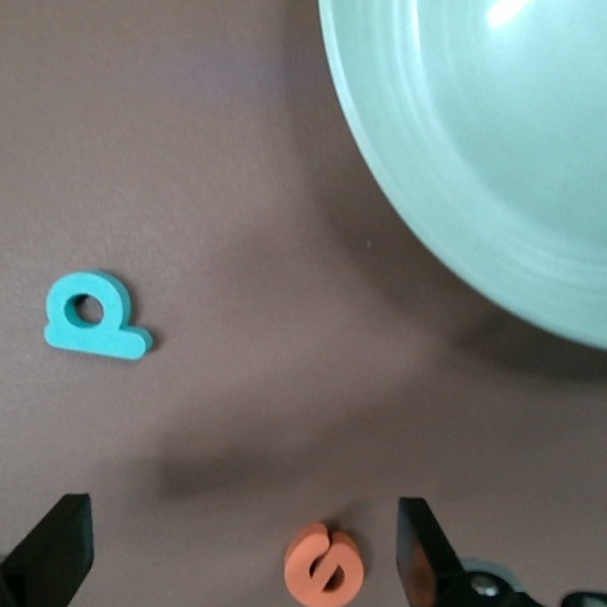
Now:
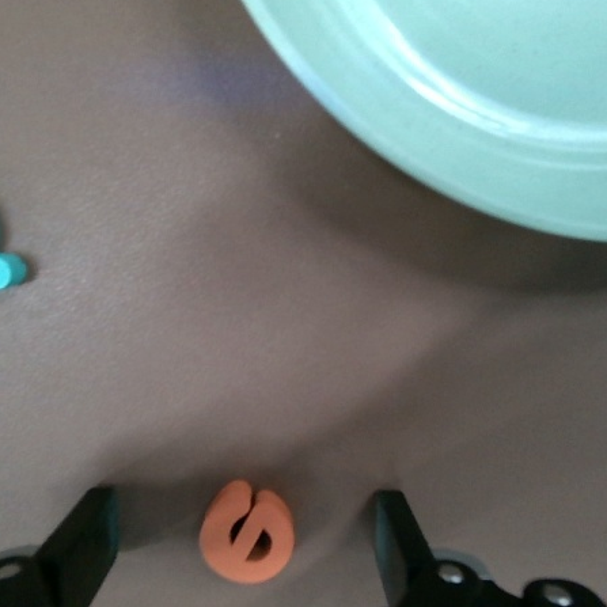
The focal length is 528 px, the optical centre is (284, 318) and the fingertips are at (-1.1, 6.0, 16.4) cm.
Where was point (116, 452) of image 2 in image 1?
[213, 496]
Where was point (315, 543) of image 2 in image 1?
[380, 577]
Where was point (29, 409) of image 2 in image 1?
[150, 454]
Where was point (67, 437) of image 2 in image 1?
[176, 481]
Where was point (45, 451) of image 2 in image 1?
[157, 491]
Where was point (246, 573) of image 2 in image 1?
[323, 602]
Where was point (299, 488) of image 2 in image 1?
[366, 530]
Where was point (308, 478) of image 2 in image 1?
[374, 522]
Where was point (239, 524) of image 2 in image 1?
[317, 561]
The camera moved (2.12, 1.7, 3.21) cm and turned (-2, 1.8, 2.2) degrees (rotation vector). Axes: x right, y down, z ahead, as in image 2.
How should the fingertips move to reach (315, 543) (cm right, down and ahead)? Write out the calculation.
Match in image 1: (380, 577)
Lens distortion: small
Without the rotation = (380, 577) rotated by (2, -1.8, -2.2) degrees = (371, 550)
Parallax in x = 371 - 315 = 56 px
Pixels from centre = 371 - 284 = 87 px
Depth = (focal length · move right - pixels from centre · move ahead) / parallax = (528 · 2.12 - 87 · 3.21) / 56 = (1119.36 - 279.27) / 56 = 840.09 / 56 = 15.0 cm
Right of the camera = (x - centre x) · depth / focal length = (315 - 284) · 15.0 / 528 = 0.9 cm
Down from the camera = (y - centre y) · depth / focal length = (543 - 318) · 15.0 / 528 = 6.4 cm
From the fingertips = (right, down, depth) - fingertips = (0.9, 6.4, 15.0) - (-1.1, 6.0, 16.4) = (2.0, 0.4, -1.4) cm
Is that point where the fingertips would close? yes
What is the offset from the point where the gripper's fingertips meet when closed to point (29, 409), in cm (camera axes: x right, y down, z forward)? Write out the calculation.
Match in image 1: (150, 454)
Lens distortion: small
Without the rotation = (150, 454) rotated by (2, -1.8, -2.2) degrees = (138, 441)
Parallax in x = 138 - 29 = 109 px
Pixels from centre = 138 - 284 = -146 px
Depth = (focal length · move right - pixels from centre · move ahead) / parallax = (528 · 2.12 - (-146) · 3.21) / 109 = (1119.36 - (-468.66)) / 109 = 1588.02 / 109 = 14.6 cm
Right of the camera = (x - centre x) · depth / focal length = (29 - 284) · 14.6 / 528 = -7.1 cm
Down from the camera = (y - centre y) · depth / focal length = (409 - 318) · 14.6 / 528 = 2.5 cm
From the fingertips = (right, down, depth) - fingertips = (-7.1, 2.5, 14.6) - (-1.1, 6.0, 16.4) = (-6.0, -3.5, -1.8) cm
Is that point where the fingertips would close? no
